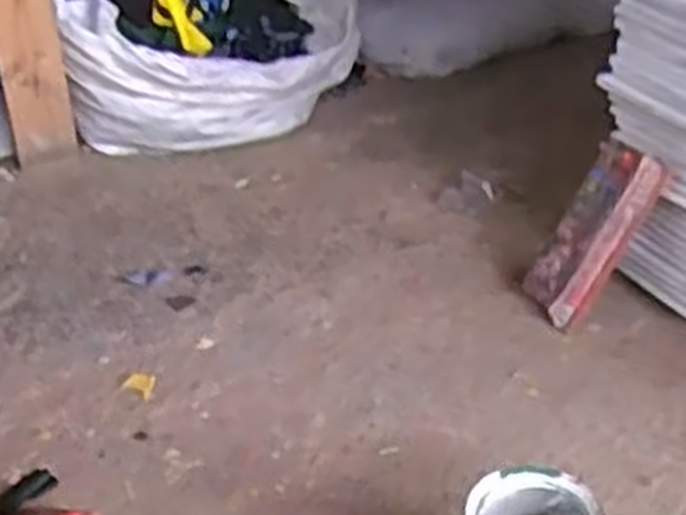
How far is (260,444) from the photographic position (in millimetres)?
1131

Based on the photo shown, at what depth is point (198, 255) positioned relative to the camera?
56.98 inches

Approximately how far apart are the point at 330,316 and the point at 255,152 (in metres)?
0.489

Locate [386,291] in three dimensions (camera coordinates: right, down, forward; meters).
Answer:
(0.054, 0.043, 1.363)

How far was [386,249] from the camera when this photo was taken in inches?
57.39

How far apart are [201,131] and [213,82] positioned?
0.081m

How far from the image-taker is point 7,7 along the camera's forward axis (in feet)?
5.073

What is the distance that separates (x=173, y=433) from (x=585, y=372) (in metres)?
0.453

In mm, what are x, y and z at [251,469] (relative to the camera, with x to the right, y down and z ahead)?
(-93, 215, 1100)

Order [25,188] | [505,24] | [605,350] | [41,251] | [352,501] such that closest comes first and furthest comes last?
[352,501] → [605,350] → [41,251] → [25,188] → [505,24]

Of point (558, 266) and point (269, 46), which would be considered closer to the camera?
point (558, 266)

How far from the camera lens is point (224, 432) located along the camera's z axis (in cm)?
115.1

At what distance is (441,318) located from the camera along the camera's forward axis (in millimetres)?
1306

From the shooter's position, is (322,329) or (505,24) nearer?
(322,329)

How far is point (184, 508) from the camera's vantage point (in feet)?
3.489

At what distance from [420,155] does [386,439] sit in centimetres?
68.8

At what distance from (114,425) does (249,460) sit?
16.7 cm

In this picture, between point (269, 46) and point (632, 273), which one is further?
point (269, 46)

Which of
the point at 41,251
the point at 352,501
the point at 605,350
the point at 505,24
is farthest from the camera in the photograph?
the point at 505,24

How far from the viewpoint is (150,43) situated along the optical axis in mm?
1622

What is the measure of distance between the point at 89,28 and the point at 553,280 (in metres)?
0.779

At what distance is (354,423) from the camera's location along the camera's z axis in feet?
3.763

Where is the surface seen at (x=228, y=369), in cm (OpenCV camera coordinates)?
(-13.0, 12.8, 124.2)
